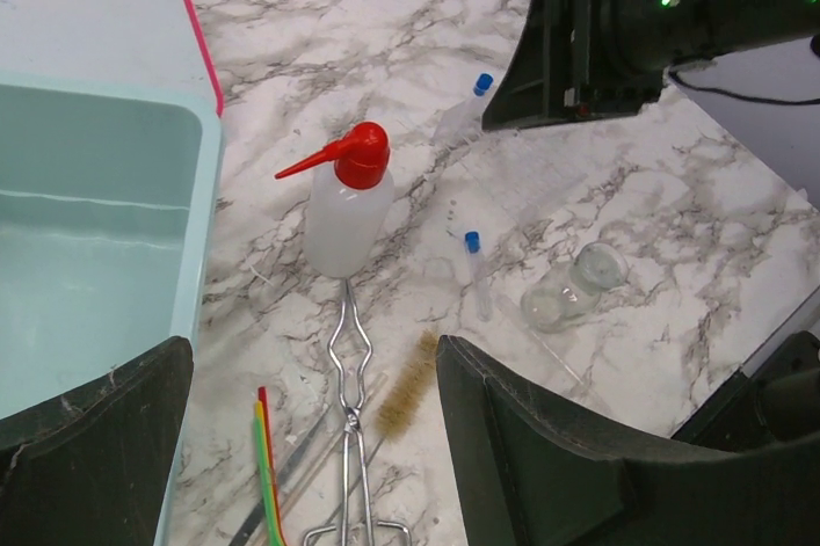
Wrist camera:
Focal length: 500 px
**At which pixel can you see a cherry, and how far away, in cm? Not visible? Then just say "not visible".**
not visible

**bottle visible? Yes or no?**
yes

